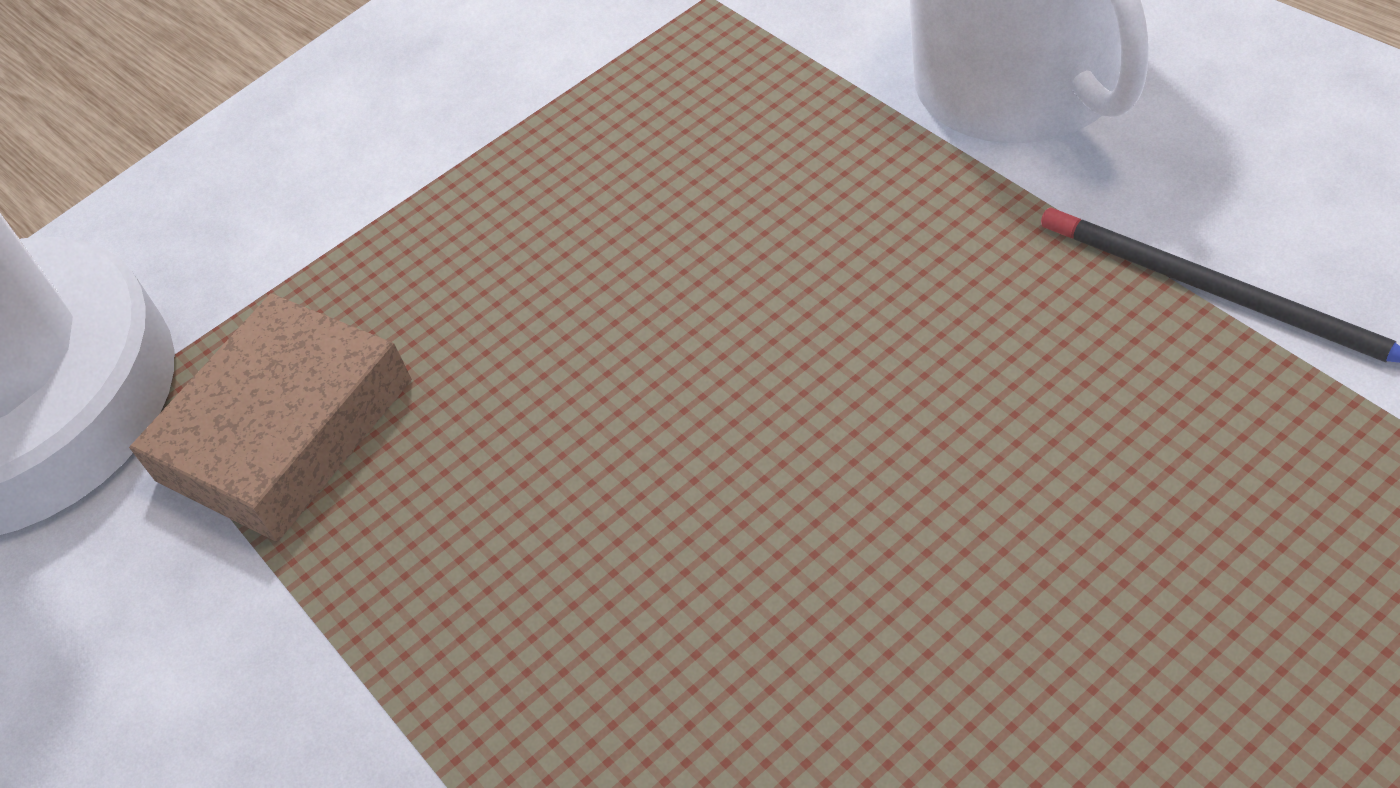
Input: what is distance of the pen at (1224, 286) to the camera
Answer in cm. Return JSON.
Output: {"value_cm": 55.9}
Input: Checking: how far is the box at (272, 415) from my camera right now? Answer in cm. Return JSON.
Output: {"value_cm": 57.1}
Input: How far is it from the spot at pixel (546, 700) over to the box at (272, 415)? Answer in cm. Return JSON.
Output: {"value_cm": 15.8}
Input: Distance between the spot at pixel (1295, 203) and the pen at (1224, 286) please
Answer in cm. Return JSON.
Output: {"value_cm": 5.8}
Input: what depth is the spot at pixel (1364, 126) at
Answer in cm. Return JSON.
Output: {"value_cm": 60.7}
